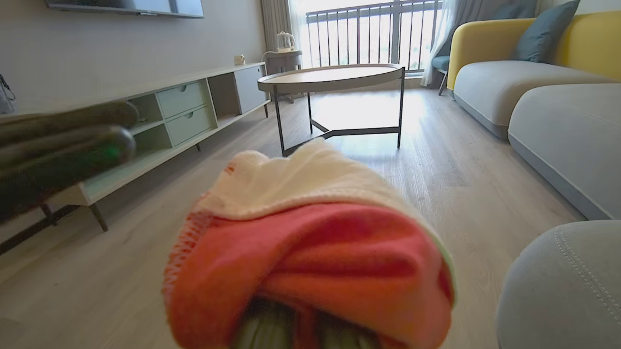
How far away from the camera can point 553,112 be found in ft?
3.406

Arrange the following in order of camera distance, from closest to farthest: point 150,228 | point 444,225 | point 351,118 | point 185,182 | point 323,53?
1. point 444,225
2. point 150,228
3. point 185,182
4. point 351,118
5. point 323,53

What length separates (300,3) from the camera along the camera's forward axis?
3.355 m

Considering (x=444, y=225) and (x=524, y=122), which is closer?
(x=444, y=225)

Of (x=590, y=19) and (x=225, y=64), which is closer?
(x=590, y=19)

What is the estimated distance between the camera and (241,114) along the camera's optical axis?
7.041ft

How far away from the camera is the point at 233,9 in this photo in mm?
2694

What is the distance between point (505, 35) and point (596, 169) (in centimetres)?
190.5

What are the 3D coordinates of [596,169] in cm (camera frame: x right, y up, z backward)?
(84.6, 1.4, -80.4)

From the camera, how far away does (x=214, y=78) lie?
6.758 ft

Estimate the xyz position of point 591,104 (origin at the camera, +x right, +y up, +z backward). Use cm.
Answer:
(95.8, 23.9, -92.0)

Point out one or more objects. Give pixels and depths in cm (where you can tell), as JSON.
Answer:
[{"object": "garment", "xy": [305, 262]}, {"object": "round coffee table", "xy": [333, 77], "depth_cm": 133.1}, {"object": "low cabinet", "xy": [187, 111], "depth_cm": 160.2}]

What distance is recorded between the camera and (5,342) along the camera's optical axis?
70.0 cm

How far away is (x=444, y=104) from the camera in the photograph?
7.905 feet

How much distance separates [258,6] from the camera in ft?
10.502

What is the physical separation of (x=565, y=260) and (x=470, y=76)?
1.997 metres

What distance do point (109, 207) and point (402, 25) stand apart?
3.433 m

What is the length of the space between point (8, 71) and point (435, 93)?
3165 mm
